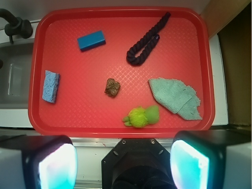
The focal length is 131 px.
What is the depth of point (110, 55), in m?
0.302
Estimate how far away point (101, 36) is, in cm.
29.6
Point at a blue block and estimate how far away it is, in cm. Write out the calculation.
Position in the image: (91, 40)
Endpoints: (78, 45), (104, 36)
Size in the image = sqrt((104 - 78)^2 + (45 - 36)^2) = 28 px
True size ≈ 6.3 cm
Depth = focal length * true size / size in the image = 131 * 6.3 / 28 = 29.5 cm
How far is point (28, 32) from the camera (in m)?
0.314
